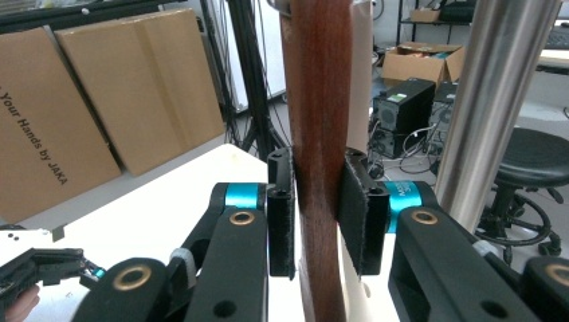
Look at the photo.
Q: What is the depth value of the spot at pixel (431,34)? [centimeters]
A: 288 centimetres
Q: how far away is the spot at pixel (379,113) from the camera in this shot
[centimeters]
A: 166 centimetres
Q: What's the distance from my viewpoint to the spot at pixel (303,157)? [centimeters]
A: 9 centimetres
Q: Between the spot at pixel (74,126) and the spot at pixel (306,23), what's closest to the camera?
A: the spot at pixel (306,23)
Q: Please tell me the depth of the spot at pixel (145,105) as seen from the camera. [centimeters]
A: 181 centimetres
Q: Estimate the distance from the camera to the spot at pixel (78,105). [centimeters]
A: 165 centimetres
